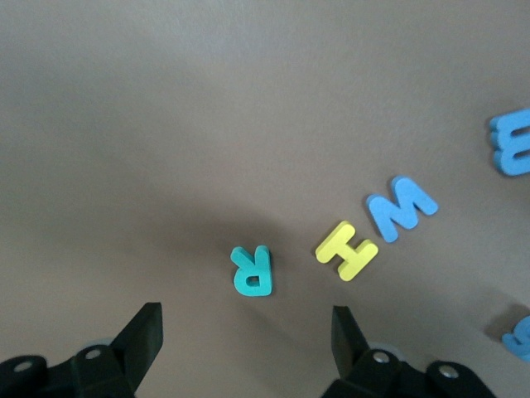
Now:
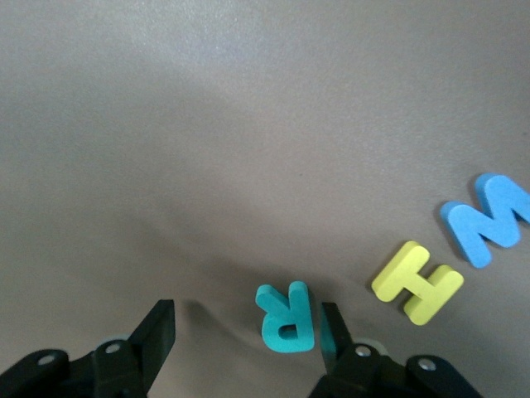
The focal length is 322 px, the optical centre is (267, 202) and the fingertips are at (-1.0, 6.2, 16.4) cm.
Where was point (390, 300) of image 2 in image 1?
[326, 262]
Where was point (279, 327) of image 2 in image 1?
[247, 277]
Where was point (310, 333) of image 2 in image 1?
[268, 283]
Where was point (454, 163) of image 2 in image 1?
[377, 166]
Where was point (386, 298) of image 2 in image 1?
[323, 260]
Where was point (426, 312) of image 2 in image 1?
[351, 271]
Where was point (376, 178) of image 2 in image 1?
[322, 173]
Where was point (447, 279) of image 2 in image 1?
[367, 249]
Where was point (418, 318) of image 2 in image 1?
[346, 276]
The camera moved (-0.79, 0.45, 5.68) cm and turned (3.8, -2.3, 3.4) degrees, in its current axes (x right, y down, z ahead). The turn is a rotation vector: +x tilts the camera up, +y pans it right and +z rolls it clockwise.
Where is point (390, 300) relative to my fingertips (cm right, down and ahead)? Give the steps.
Same point in image 1: (326, 262)
Lens distortion: small
Without the rotation = (326, 262) rotated by (-3.8, 2.3, -3.4) degrees = (345, 281)
Shift in x = 345 - 390 = -45 px
Pixels from centre = 345 - 267 = 78 px
Depth = (focal length * move right - pixels from centre * move ahead) / shift = (322 * (-0.79) - 78 * 5.68) / (-45) = (-254.38 - 443.04) / (-45) = -697.42 / (-45) = 15.5 cm
Right of the camera = (x - centre x) * depth / focal length = (390 - 267) * 15.5 / 322 = 5.9 cm
Down from the camera = (y - centre y) * depth / focal length = (300 - 202) * 15.5 / 322 = 4.7 cm
Offset = (right, down, depth) - fingertips = (5.9, 4.7, 15.5) - (-1.0, 6.2, 16.4) = (6.9, -1.5, -0.9) cm
Between the fingers? no
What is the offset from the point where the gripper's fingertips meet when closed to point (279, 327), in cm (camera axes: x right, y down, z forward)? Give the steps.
Same point in image 1: (247, 277)
Lens distortion: small
Without the rotation = (247, 277) rotated by (-3.8, 2.3, -3.4) degrees = (265, 300)
Shift in y = 300 - 327 = -27 px
Pixels from centre = 300 - 202 = 98 px
Depth = (focal length * move down - pixels from centre * move ahead) / shift = (322 * 0.45 - 98 * 5.68) / (-27) = (144.9 - 556.64) / (-27) = -411.74 / (-27) = 15.2 cm
Right of the camera = (x - centre x) * depth / focal length = (279 - 267) * 15.2 / 322 = 0.6 cm
Down from the camera = (y - centre y) * depth / focal length = (327 - 202) * 15.2 / 322 = 5.9 cm
Offset = (right, down, depth) - fingertips = (0.6, 5.9, 15.2) - (-1.0, 6.2, 16.4) = (1.6, -0.3, -1.2) cm
Between the fingers? yes
